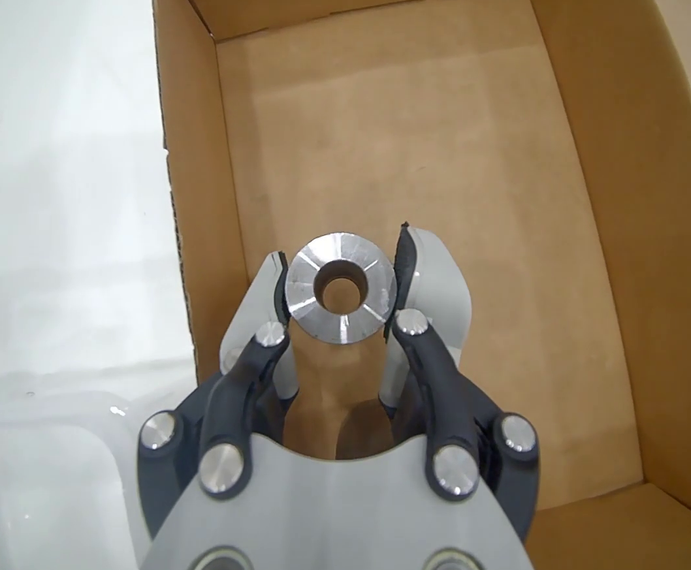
The surface at <579, 187> and the surface at <581, 288> are 0.057 m apart.
The camera sees the surface at <115, 465> at a depth of 0.185 m.
The front-to-back separation from the surface at <641, 13> back to the surface at <579, 187> is 0.058 m.
